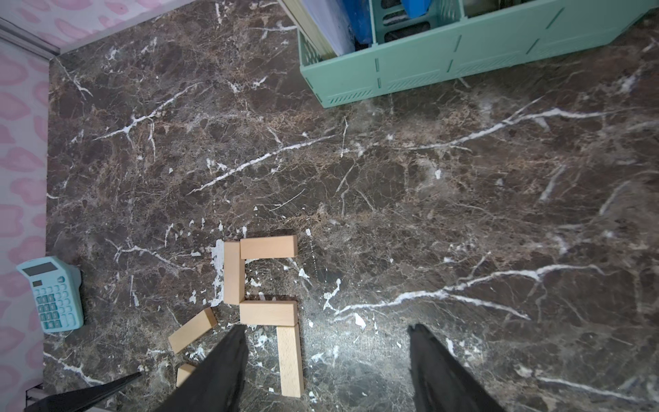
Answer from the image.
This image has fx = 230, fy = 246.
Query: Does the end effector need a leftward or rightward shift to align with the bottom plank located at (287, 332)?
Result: left
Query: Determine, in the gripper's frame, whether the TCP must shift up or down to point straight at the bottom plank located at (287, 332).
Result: down
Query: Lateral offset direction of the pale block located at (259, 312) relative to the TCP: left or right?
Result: left
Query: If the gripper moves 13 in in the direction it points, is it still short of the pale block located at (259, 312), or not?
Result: no
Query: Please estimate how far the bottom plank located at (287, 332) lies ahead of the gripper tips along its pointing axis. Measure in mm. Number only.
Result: 157
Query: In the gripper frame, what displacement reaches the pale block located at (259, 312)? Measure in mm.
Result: left: 102, down: 196 and forward: 178
